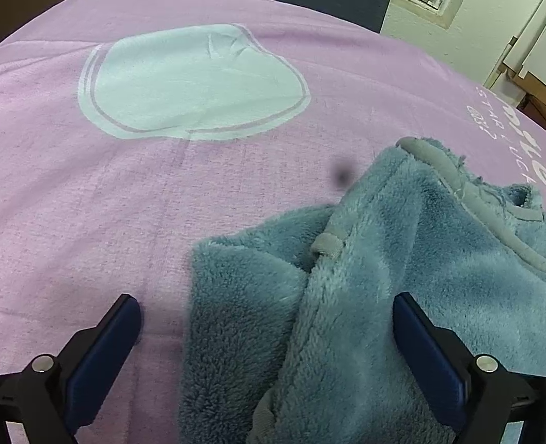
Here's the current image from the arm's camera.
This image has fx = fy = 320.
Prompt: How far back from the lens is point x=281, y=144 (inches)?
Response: 8 inches

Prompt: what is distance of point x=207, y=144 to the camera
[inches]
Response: 7 inches

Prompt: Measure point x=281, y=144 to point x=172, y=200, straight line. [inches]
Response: 3 inches

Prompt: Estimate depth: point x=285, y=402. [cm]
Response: 7 centimeters

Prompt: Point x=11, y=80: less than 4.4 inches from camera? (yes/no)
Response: no

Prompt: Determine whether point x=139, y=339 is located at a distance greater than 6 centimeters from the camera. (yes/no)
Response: yes

